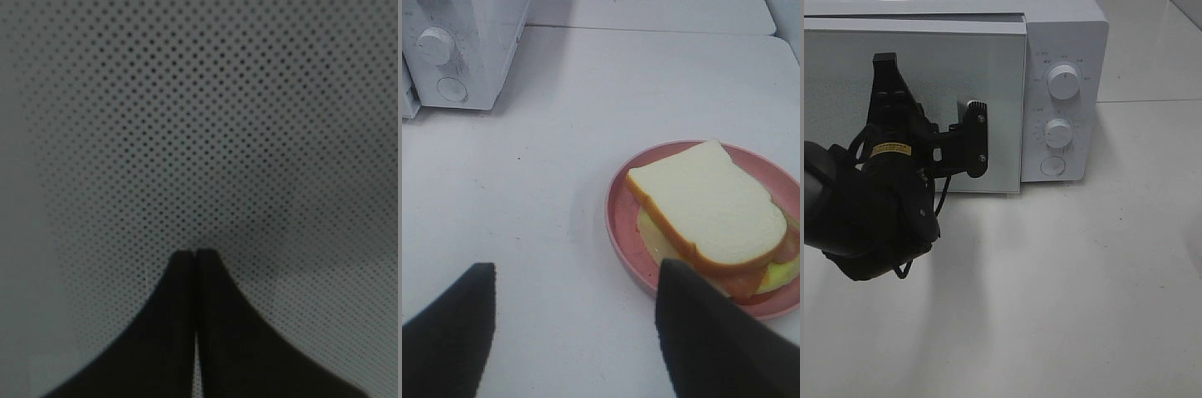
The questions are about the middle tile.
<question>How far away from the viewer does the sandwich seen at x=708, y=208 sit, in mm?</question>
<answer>374 mm</answer>
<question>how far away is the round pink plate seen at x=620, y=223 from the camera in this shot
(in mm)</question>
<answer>416 mm</answer>
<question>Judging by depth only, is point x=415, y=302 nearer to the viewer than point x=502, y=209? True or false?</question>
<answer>true</answer>
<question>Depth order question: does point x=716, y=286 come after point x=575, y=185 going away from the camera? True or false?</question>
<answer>false</answer>
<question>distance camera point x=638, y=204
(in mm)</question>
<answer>420 mm</answer>
